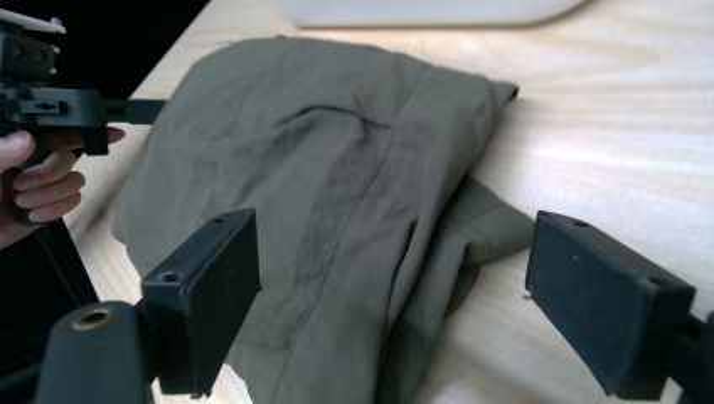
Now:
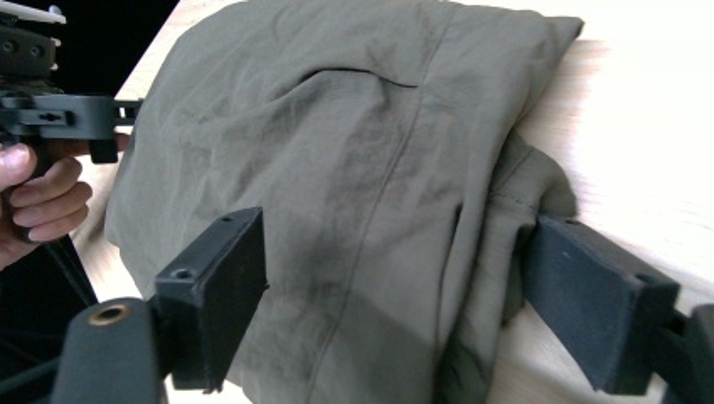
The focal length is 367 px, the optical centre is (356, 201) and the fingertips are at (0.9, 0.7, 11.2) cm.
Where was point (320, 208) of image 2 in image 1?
[307, 216]
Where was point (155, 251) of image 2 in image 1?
[161, 248]
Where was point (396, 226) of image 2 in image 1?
[365, 234]
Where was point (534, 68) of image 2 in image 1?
[475, 123]
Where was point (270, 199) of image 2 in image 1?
[267, 207]
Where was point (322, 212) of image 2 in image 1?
[308, 220]
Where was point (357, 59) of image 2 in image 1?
[345, 102]
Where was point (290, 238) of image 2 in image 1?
[281, 238]
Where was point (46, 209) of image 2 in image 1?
[44, 193]
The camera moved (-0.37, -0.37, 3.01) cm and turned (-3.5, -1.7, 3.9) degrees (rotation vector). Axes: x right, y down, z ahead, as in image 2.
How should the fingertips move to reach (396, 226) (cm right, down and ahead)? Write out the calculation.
Same point in image 1: (365, 234)
Lens distortion: small
With the camera's turn undone = (365, 234) rotated by (3.5, 1.7, -3.9) degrees = (377, 210)
Parallax in x = 377 - 396 = -19 px
Pixels from centre = 377 - 356 = 21 px
Depth = (focal length × move right - pixels from centre × move ahead) / parallax = (367 × (-0.37) - 21 × 3.01) / (-19) = (-135.79 - 63.21) / (-19) = -199 / (-19) = 10.5 cm
Right of the camera = (x - centre x) × depth / focal length = (396 - 356) × 10.5 / 367 = 1.1 cm
Down from the camera = (y - centre y) × depth / focal length = (226 - 201) × 10.5 / 367 = 0.7 cm
From the fingertips = (right, down, depth) - fingertips = (1.1, 0.7, 10.5) - (0.9, 0.7, 11.2) = (0.2, 0.0, -0.7) cm
Between the fingers? yes
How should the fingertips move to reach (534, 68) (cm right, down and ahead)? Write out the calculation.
Same point in image 1: (475, 123)
Lens distortion: small
With the camera's turn undone = (475, 123) rotated by (3.5, 1.7, -3.9) degrees = (483, 90)
Parallax in x = 483 - 534 = -51 px
Pixels from centre = 483 - 356 = 127 px
Depth = (focal length × move right - pixels from centre × move ahead) / parallax = (367 × (-0.37) - 127 × 3.01) / (-51) = (-135.79 - 382.27) / (-51) = -518.06 / (-51) = 10.2 cm
Right of the camera = (x - centre x) × depth / focal length = (534 - 356) × 10.2 / 367 = 4.9 cm
Down from the camera = (y - centre y) × depth / focal length = (68 - 201) × 10.2 / 367 = -3.7 cm
From the fingertips = (right, down, depth) - fingertips = (4.9, -3.7, 10.2) - (0.9, 0.7, 11.2) = (4.0, -4.4, -1.0) cm
Between the fingers? no
